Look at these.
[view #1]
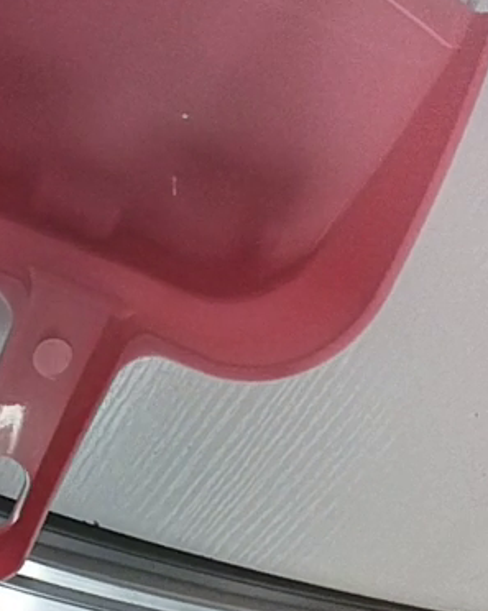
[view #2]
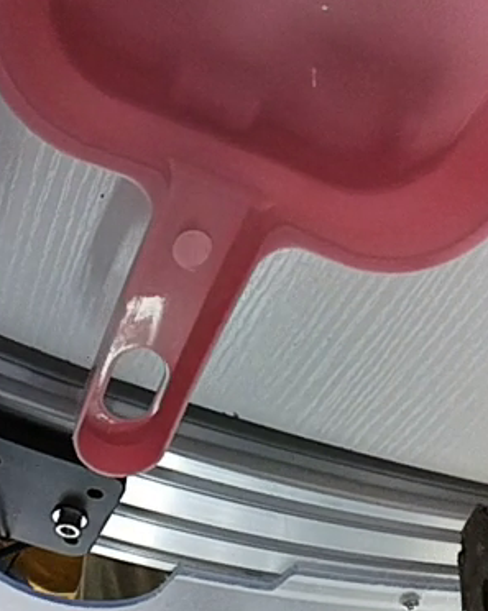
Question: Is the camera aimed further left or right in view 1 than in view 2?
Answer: right

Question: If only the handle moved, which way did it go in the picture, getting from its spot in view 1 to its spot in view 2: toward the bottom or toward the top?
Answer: toward the top

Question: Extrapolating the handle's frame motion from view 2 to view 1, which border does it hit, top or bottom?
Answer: bottom

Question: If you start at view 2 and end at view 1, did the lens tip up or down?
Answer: up

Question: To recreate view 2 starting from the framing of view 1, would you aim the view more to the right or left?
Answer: left

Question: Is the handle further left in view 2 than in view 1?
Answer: no

